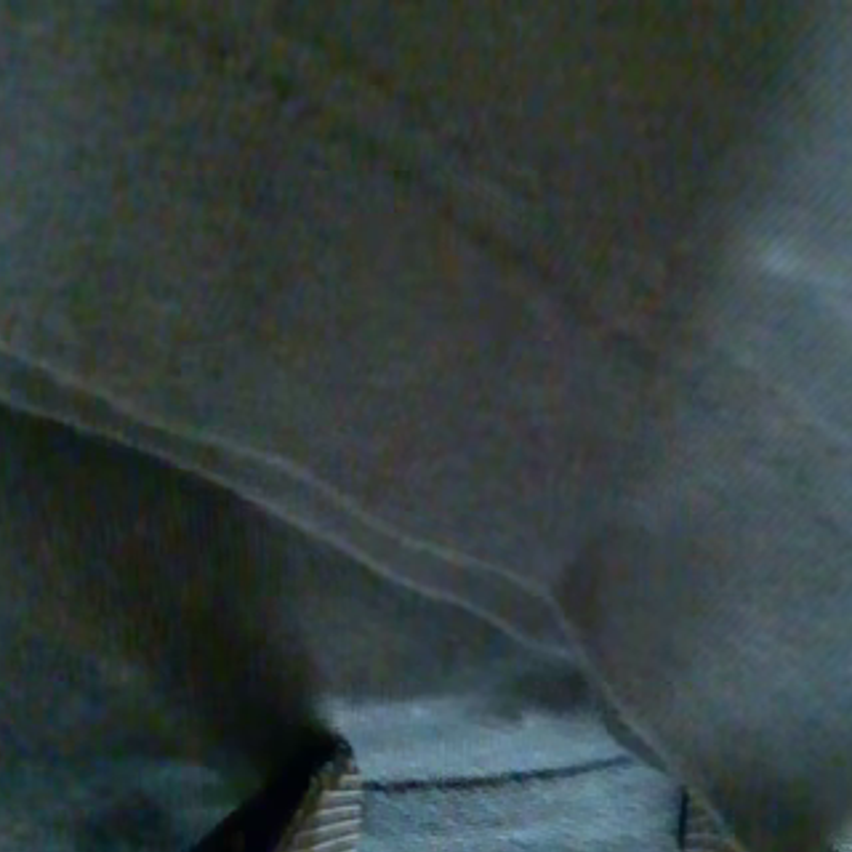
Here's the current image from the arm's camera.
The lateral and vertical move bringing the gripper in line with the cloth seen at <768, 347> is 1 inch to the right and 2 inches up.
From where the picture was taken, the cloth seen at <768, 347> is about 3 inches away.
